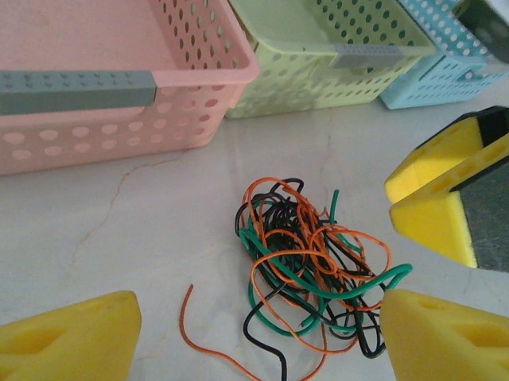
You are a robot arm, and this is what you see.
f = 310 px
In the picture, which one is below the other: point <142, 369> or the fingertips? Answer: Point <142, 369>.
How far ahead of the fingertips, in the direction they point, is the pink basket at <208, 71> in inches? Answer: Approx. 4.0 inches.
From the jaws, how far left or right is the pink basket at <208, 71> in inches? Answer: Left: 1.0 inches.
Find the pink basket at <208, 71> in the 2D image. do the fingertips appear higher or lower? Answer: Lower.
